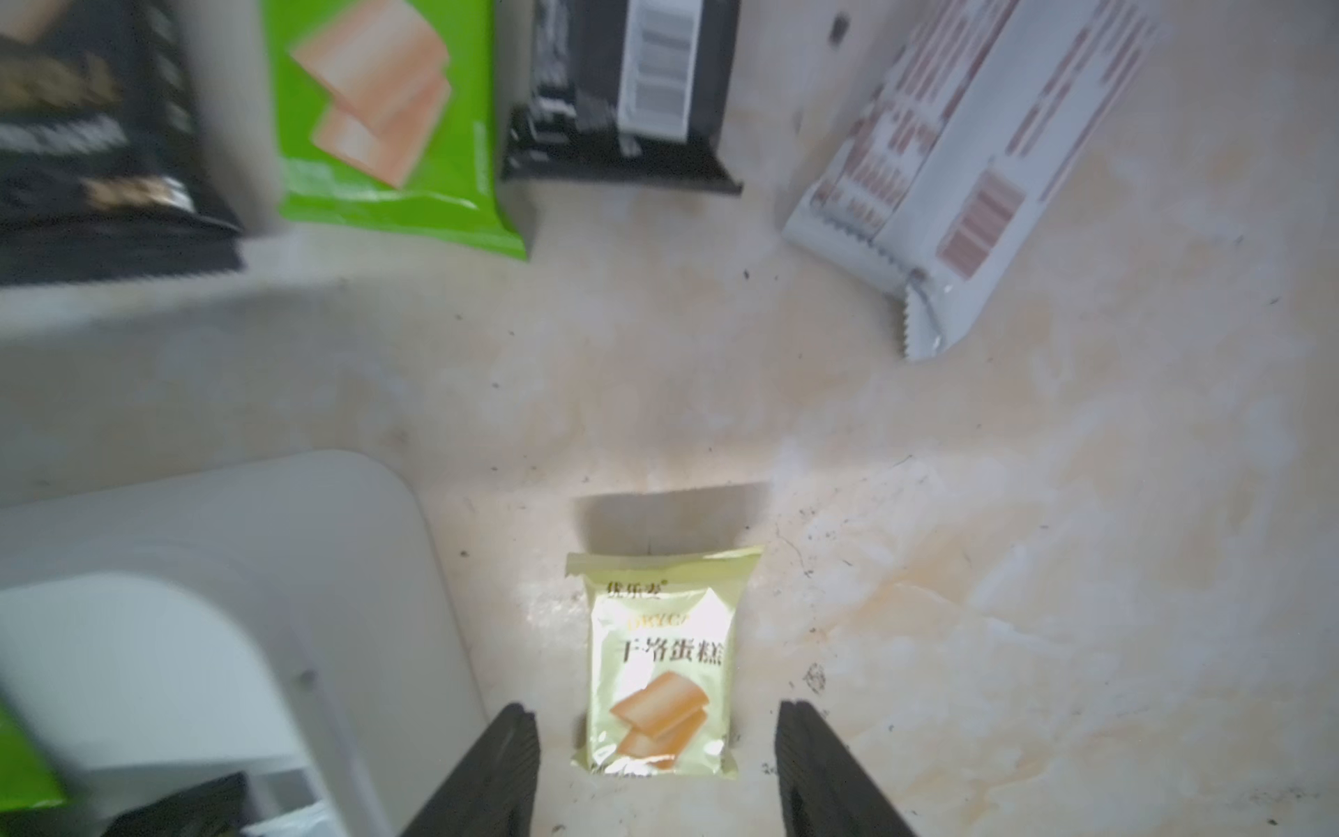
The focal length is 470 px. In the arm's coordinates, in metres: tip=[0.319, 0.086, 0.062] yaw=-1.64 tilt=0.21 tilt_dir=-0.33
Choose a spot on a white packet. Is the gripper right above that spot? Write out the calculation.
White packet: at (964, 144)
Spot straight below the gripper: (656, 598)
Gap right in the image ≈ 0.068 m
Gap up in the image ≈ 0.106 m
Image right, in the arm's axes = (cos(yaw), sin(yaw)) = (cos(-1.64), sin(-1.64)) = (-0.069, -0.998)
Image up, in the arm's axes = (-sin(yaw), cos(yaw)) = (0.998, -0.069)
Move = gap right · image right + gap up · image up = 0.068 · (-0.069, -0.998) + 0.106 · (0.998, -0.069) = (0.101, -0.075) m
New position = tip + move = (0.319, 0.086) + (0.101, -0.075) = (0.420, 0.011) m
Length of the move = √(0.101² + (-0.075)²) = 0.126 m
Lined up (within 0.02 m)? 0.126 ≥ 0.02, so no
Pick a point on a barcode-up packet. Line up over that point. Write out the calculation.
Barcode-up packet: at (637, 95)
Spot straight below the gripper: (656, 598)
Gap right in the image ≈ -0.005 m
Gap up in the image ≈ 0.111 m
Image right, in the arm's axes = (cos(yaw), sin(yaw)) = (cos(-1.64), sin(-1.64)) = (-0.069, -0.998)
Image up, in the arm's axes = (-sin(yaw), cos(yaw)) = (0.998, -0.069)
Move = gap right · image right + gap up · image up = -0.005 · (-0.069, -0.998) + 0.111 · (0.998, -0.069) = (0.111, -0.003) m
New position = tip + move = (0.319, 0.086) + (0.111, -0.003) = (0.430, 0.083) m
Length of the move = √(0.111² + (-0.003)²) = 0.111 m
Lined up already (within 0.02 m)? 0.111 ≥ 0.02, so no
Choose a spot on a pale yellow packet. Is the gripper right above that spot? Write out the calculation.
Pale yellow packet: at (662, 660)
Spot straight below the gripper: (656, 598)
Gap right in the image ≈ 0.001 m
Gap up in the image ≈ -0.019 m
Image right, in the arm's axes = (cos(yaw), sin(yaw)) = (cos(-1.64), sin(-1.64)) = (-0.069, -0.998)
Image up, in the arm's axes = (-sin(yaw), cos(yaw)) = (0.998, -0.069)
Move = gap right · image right + gap up · image up = 0.001 · (-0.069, -0.998) + (-0.019) · (0.998, -0.069) = (-0.019, 0.000) m
New position = tip + move = (0.319, 0.086) + (-0.019, 0.000) = (0.300, 0.086) m
Length of the move = √((-0.019)² + 0.000²) = 0.019 m
Lined up (within 0.02 m)? 0.019 < 0.02, so yes
